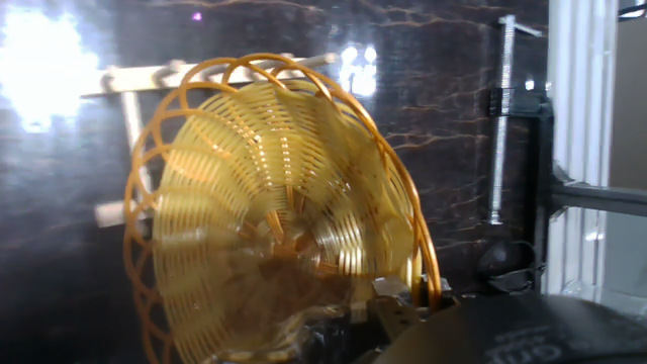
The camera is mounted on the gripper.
- farther one between point [66, 72] and point [576, 185]: point [576, 185]
- lens-to-point [406, 156] distance: 58.0 cm
- point [150, 33] depth from viewpoint: 41.9 cm
- point [156, 103] observed depth: 42.6 cm
